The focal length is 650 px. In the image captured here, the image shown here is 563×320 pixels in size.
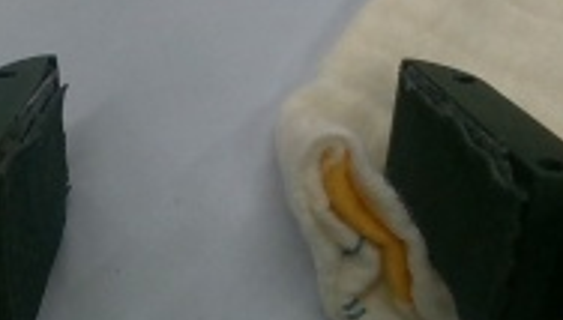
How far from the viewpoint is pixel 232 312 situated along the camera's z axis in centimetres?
10.2

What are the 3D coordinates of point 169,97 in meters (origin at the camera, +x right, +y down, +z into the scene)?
(-0.020, -0.011, 0.115)

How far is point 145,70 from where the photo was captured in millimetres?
117

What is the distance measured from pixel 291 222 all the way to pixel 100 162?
0.03 metres

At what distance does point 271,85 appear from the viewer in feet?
0.39

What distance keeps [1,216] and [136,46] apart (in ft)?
0.20

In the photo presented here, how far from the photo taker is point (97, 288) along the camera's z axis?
99mm

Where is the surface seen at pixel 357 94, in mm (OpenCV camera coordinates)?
(12, -11, 107)

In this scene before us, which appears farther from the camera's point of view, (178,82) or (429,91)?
(178,82)

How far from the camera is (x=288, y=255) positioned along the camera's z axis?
10.6cm

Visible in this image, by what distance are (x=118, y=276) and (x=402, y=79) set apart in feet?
0.17

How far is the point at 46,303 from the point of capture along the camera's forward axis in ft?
0.32

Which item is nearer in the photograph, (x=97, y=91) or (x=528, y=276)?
(x=528, y=276)

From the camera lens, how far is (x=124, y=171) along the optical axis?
0.353ft

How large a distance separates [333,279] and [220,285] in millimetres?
19

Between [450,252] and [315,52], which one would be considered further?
[315,52]

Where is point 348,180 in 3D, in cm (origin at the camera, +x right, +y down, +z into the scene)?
(0.9, 0.3, 9.6)

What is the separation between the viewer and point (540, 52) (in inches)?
4.62

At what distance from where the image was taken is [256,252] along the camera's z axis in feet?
0.35

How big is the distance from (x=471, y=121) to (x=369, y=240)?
22 millimetres
